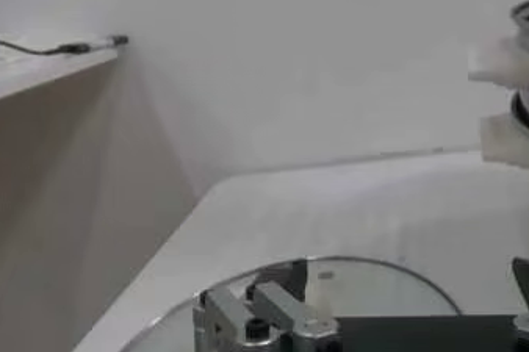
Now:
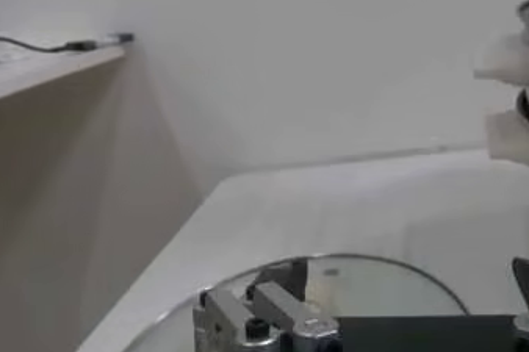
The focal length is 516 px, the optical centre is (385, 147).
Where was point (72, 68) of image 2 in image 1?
[66, 70]
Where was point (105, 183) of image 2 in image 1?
[100, 186]
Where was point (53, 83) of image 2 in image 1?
[48, 85]
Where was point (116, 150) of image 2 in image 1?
[111, 153]
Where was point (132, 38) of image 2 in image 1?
[126, 40]
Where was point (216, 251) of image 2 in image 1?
[211, 253]
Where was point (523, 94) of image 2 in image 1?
[517, 97]
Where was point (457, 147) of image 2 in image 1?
[453, 149]
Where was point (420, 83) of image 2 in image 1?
[415, 85]
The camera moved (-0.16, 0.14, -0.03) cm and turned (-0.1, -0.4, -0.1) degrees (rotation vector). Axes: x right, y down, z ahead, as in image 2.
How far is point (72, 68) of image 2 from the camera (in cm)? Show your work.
Same point in image 1: (66, 70)
Lens distortion: small
Corrected for the turn = (66, 70) rotated by (0.1, 0.4, 0.1) degrees = (71, 69)
Disparity in x = 71 − 72 = -1 px, too small to triangulate
Estimated depth ≈ 61.8 cm
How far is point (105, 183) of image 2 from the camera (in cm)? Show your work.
Same point in image 1: (100, 186)
Lens distortion: small
Corrected for the turn = (100, 186) rotated by (0.1, 0.4, 0.1) degrees = (105, 184)
Disparity in y = 184 − 183 = 1 px, too small to triangulate
Estimated depth ≈ 79.3 cm
